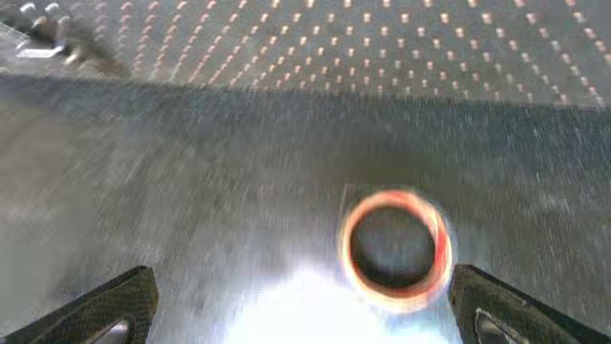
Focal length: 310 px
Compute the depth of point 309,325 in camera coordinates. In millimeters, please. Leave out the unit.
283
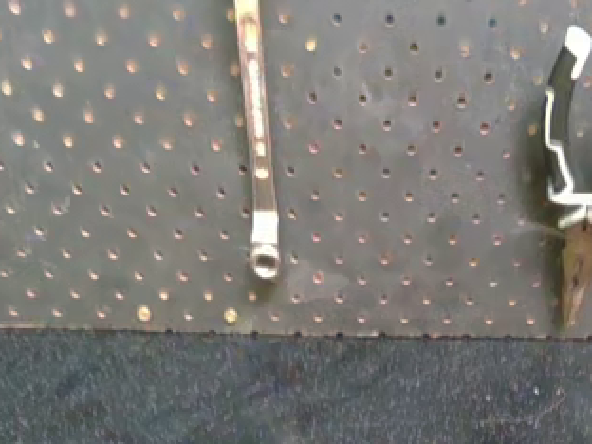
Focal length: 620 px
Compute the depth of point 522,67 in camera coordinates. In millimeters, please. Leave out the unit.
304
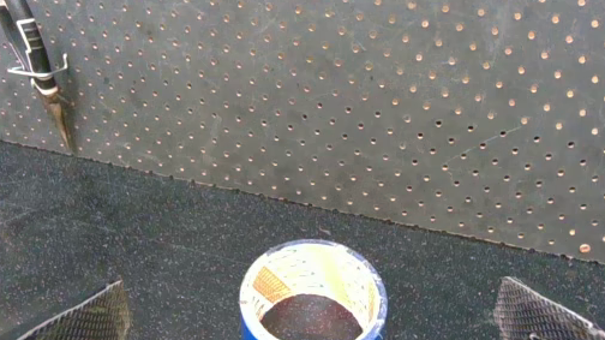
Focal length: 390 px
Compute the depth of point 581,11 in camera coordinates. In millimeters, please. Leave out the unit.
264
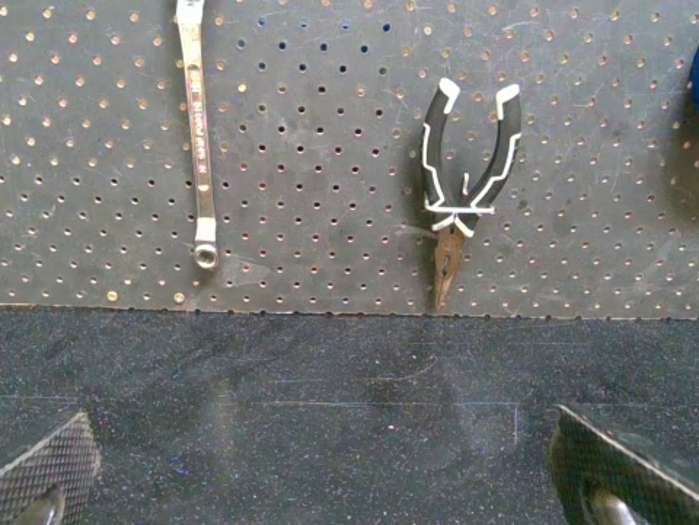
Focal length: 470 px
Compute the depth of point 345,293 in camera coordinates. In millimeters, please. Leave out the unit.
373
